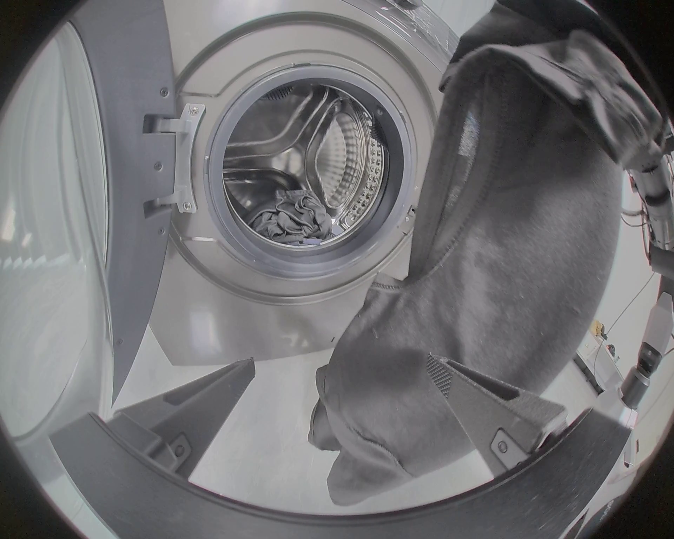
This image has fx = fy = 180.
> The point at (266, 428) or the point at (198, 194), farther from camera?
The point at (266, 428).
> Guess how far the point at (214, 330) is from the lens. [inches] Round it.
Around 12 inches.
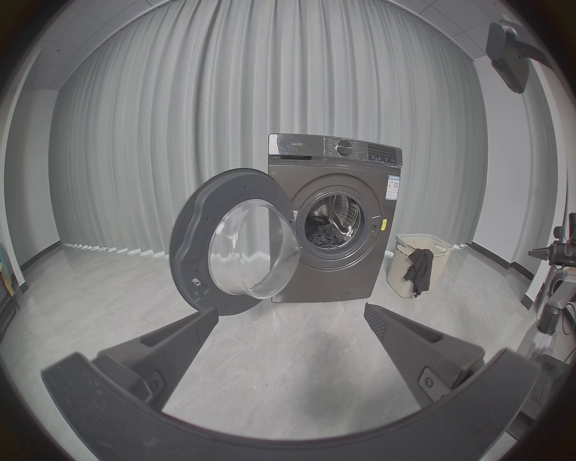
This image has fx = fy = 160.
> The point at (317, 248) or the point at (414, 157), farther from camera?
The point at (414, 157).
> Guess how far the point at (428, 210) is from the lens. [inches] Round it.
Around 50 inches.
